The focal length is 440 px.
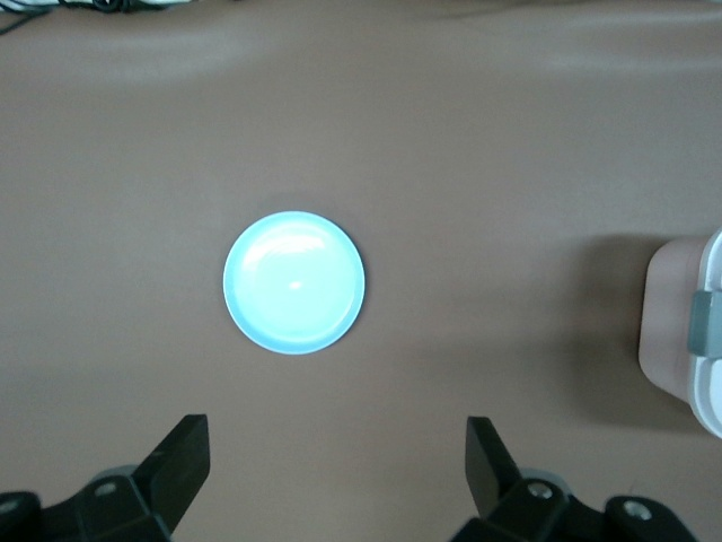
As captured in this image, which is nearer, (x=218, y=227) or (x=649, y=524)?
(x=649, y=524)

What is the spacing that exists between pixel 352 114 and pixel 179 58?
9.68 inches

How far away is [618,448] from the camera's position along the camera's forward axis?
22.92 inches

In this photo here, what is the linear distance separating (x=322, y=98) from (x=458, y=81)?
0.595ft

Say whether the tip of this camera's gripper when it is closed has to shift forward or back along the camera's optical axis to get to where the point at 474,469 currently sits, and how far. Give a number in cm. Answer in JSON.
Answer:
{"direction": "back", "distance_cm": 2.4}

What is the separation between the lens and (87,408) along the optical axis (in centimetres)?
60.3

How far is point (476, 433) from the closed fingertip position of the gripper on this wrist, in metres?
0.054

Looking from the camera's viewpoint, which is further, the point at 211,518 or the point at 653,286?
the point at 211,518

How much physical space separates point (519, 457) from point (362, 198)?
0.408 m

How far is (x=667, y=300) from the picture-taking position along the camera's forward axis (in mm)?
506

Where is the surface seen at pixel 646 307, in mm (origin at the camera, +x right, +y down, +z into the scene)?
(358, 40, 550)

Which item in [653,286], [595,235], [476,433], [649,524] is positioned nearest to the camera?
[649,524]

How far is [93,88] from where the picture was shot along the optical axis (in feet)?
1.931

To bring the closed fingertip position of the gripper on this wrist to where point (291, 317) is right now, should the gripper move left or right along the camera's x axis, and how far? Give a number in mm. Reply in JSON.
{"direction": "left", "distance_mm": 87}

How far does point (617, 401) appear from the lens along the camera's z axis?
58.0 cm

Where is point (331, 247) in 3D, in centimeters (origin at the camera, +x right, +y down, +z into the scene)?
(-4.4, -3.7, 57.5)

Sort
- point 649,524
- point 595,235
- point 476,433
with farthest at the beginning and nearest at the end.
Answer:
point 595,235 > point 476,433 > point 649,524

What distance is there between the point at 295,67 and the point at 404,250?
0.284 metres

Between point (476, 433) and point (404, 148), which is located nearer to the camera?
point (476, 433)

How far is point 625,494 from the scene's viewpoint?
58.4 centimetres

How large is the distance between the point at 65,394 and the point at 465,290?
1.866 feet

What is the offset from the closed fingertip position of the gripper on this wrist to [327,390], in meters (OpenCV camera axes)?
(-0.040, 0.092, 0.427)

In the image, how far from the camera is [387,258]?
0.583 metres

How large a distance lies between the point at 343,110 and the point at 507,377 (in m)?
0.418

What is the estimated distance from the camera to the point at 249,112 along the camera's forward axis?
0.583 m

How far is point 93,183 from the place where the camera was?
1.943 ft

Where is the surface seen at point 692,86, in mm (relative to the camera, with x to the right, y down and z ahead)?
(425, -246, 563)
